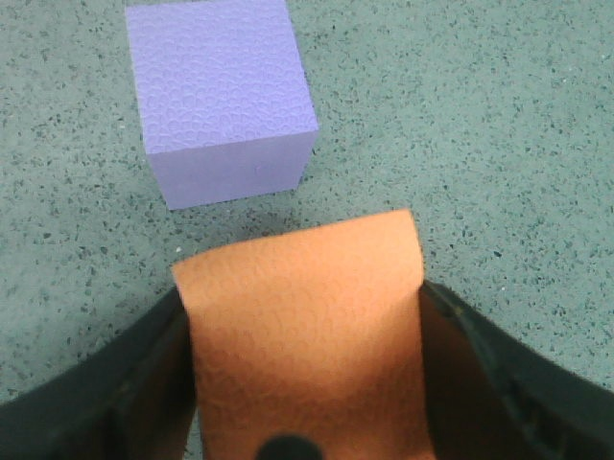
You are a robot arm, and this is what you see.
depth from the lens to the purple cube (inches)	6.5
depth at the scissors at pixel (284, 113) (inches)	not visible
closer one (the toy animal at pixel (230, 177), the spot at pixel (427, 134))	not in frame
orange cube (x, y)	(304, 326)
